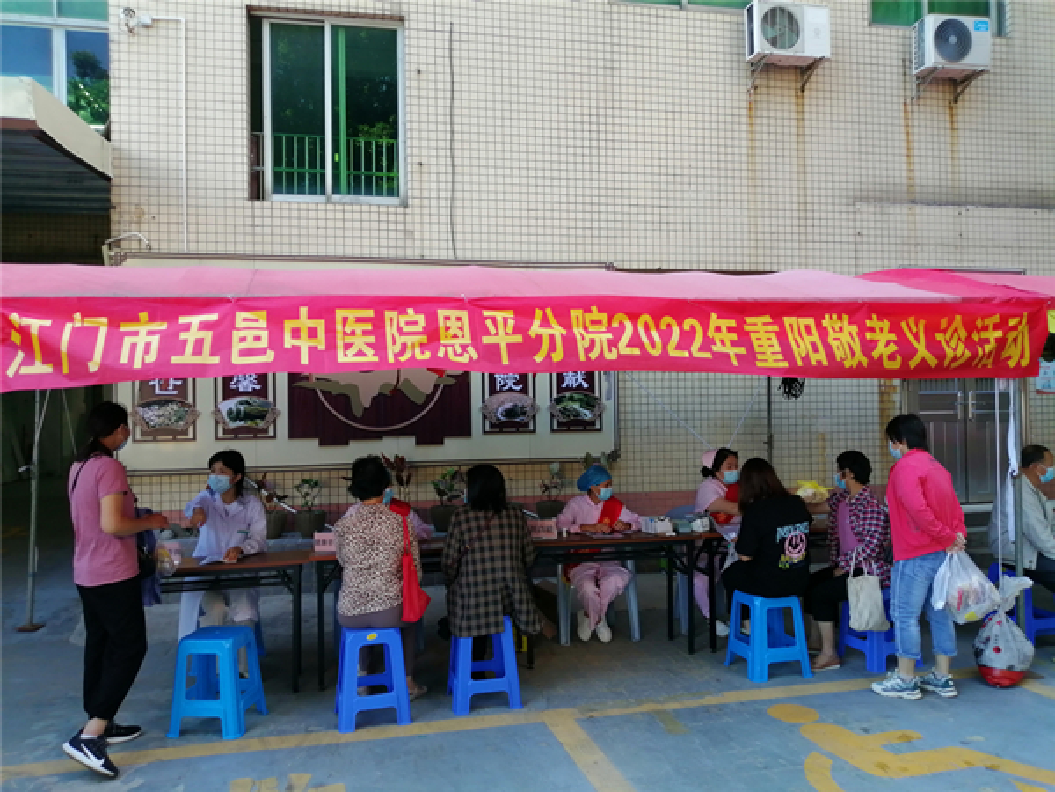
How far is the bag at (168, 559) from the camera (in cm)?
397.0
